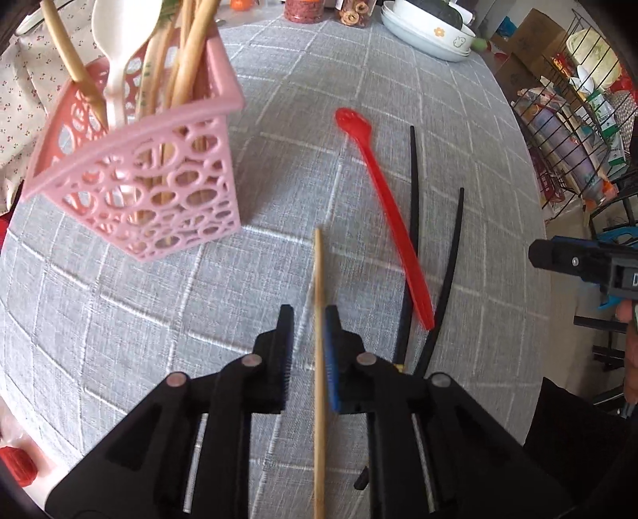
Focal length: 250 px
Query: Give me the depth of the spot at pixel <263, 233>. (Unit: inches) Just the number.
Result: 5.8
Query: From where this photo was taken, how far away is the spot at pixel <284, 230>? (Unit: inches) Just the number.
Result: 5.8
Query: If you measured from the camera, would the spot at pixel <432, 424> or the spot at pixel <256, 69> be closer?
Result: spot at pixel <432, 424>
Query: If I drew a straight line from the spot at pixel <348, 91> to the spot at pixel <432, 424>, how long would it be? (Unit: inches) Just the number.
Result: 9.7
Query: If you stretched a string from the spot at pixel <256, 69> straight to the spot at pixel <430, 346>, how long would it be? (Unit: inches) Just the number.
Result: 10.9
